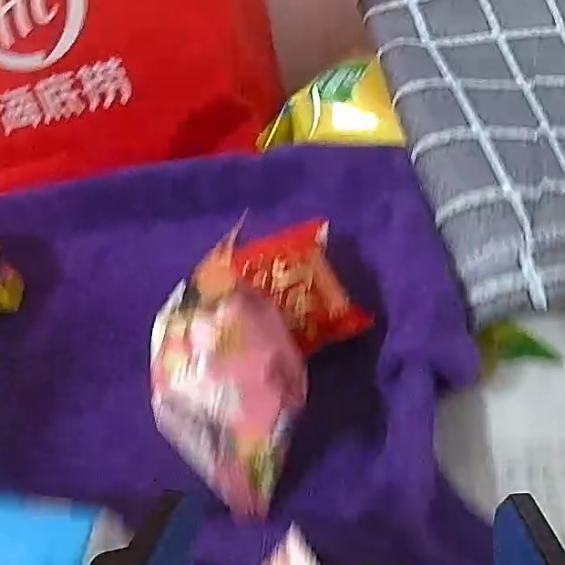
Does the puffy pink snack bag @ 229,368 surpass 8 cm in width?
no
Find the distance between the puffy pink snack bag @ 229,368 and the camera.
about 17.5 cm
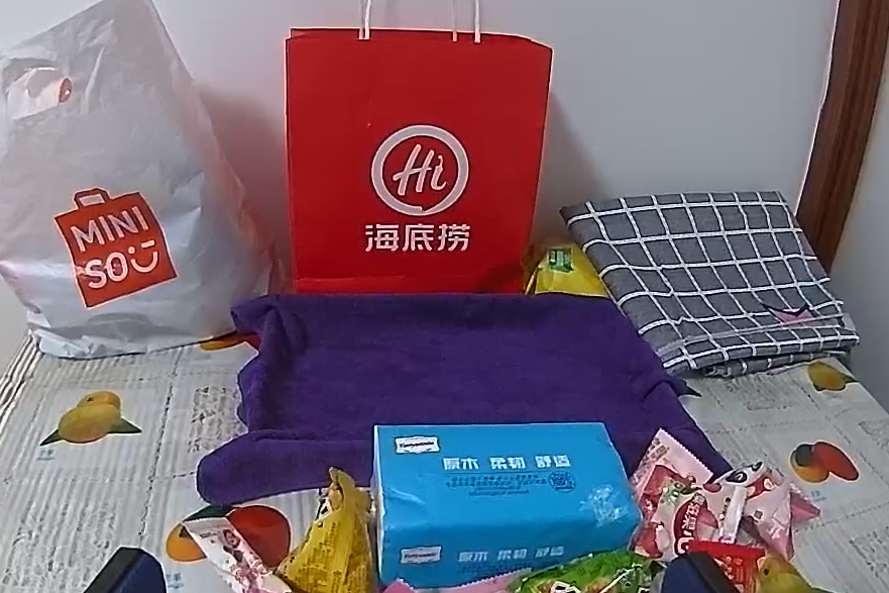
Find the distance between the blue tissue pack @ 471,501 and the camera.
about 34.4 cm
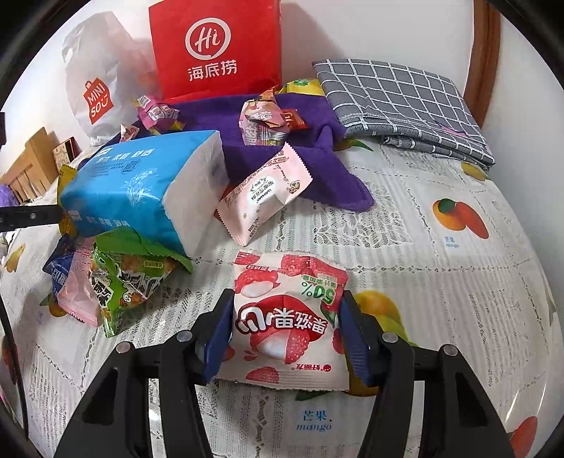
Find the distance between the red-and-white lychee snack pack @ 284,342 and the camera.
about 9.3 cm
